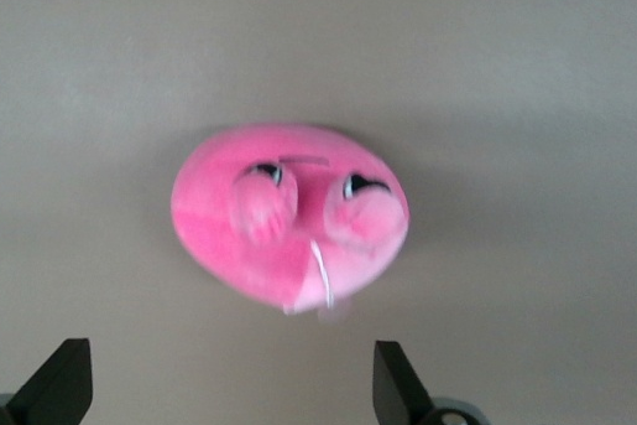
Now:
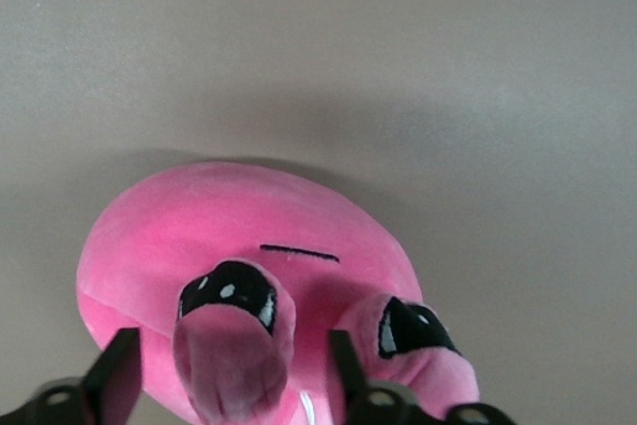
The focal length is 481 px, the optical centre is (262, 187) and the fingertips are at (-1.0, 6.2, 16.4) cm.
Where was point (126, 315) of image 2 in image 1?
[203, 215]
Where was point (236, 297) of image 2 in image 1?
[259, 172]
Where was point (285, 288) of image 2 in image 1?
[292, 178]
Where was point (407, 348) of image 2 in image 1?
[357, 190]
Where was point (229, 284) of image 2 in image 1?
[255, 167]
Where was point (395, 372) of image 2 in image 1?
[352, 208]
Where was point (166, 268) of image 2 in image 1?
[223, 177]
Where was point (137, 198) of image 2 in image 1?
[204, 148]
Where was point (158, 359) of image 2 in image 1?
[224, 241]
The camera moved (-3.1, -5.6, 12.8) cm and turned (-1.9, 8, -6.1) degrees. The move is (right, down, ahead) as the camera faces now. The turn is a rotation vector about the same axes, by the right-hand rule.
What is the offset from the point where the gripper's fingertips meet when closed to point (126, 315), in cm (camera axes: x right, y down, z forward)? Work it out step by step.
Match in image 1: (203, 215)
Lens distortion: small
With the camera's turn undone = (203, 215) rotated by (1.9, -8, 6.1) degrees = (132, 189)
Parallax in y = 189 - 315 = -126 px
Pixels from centre = 189 - 187 = 2 px
Depth = (focal length * move down - pixels from centre * move ahead) / parallax = (481 * (-5.6) - 2 * 12.8) / (-126) = (-2693.6 - 25.6) / (-126) = -2719.2 / (-126) = 21.6 cm
Right of the camera = (x - centre x) * depth / focal length = (126 - 262) * 21.6 / 481 = -6.1 cm
Down from the camera = (y - centre y) * depth / focal length = (315 - 187) * 21.6 / 481 = 5.7 cm
From the fingertips = (right, down, depth) - fingertips = (-6.1, 5.7, 21.6) - (-1.0, 6.2, 16.4) = (-5.1, -0.5, 5.2) cm
Is that point where the fingertips would close? no
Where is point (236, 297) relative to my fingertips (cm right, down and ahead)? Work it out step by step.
Match in image 1: (259, 172)
Lens distortion: small
With the camera's turn undone = (259, 172) rotated by (1.9, -8, 6.1) degrees = (194, 152)
Parallax in y = 152 - 297 = -145 px
Pixels from centre = 152 - 187 = -35 px
Depth = (focal length * move down - pixels from centre * move ahead) / parallax = (481 * (-5.6) - (-35) * 12.8) / (-145) = (-2693.6 - (-448)) / (-145) = -2245.6 / (-145) = 15.5 cm
Right of the camera = (x - centre x) * depth / focal length = (236 - 262) * 15.5 / 481 = -0.8 cm
Down from the camera = (y - centre y) * depth / focal length = (297 - 187) * 15.5 / 481 = 3.5 cm
From the fingertips = (right, down, depth) - fingertips = (-0.8, 3.5, 15.5) - (-1.0, 6.2, 16.4) = (0.2, -2.7, -0.9) cm
Is that point where the fingertips would close? no
